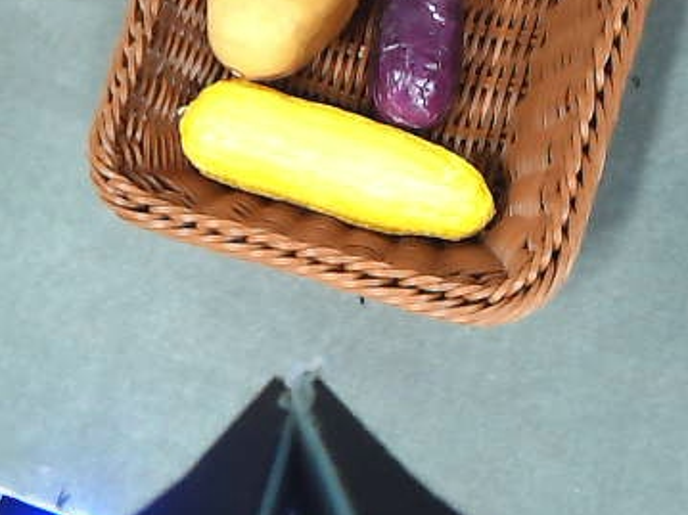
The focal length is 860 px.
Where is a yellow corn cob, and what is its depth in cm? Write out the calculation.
Pixel: (326, 159)
Edges: (182, 115), (493, 213)
Span in pixels = √((493 - 182)² + (213 - 115)²) = 326 px
Physical span ≈ 13.0 cm
Distance from the camera = focal length × physical span / span in pixels = 860 × 13.0 / 326 = 34.3 cm
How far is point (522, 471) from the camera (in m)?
0.356
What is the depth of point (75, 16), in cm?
42.5
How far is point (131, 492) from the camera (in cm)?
38.6
